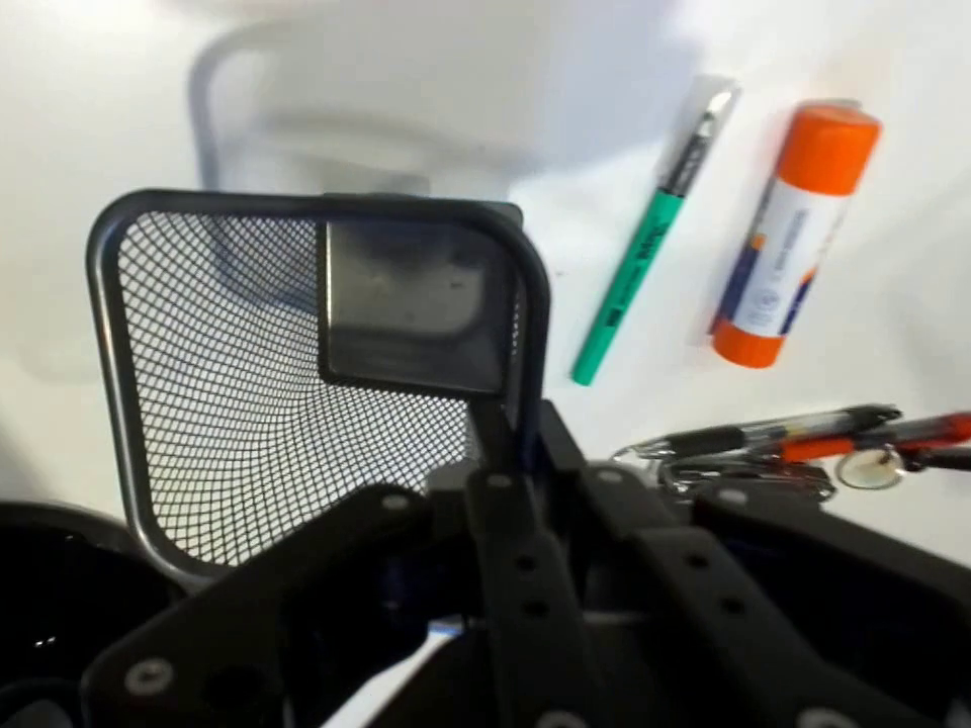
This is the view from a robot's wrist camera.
Check the length of the glue stick located at column 832, row 134. No need to be exact.
11 cm
Estimate the distance from the camera to the glue stick located at column 832, row 134. No need to be exact.
27 cm
